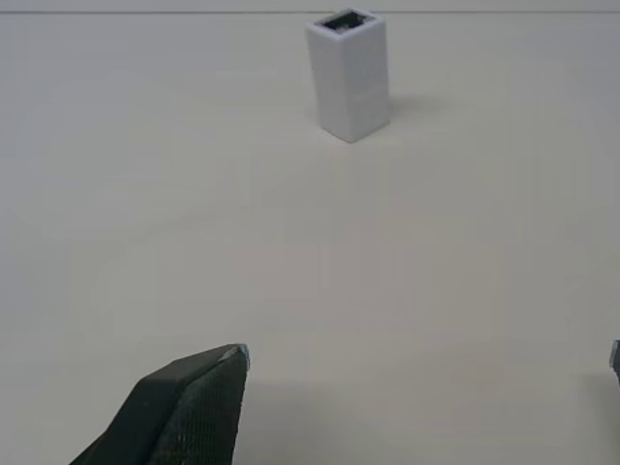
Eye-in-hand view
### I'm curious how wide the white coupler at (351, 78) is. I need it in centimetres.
About 2.4 centimetres

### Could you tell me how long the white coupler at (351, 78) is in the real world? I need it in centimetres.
About 3.8 centimetres

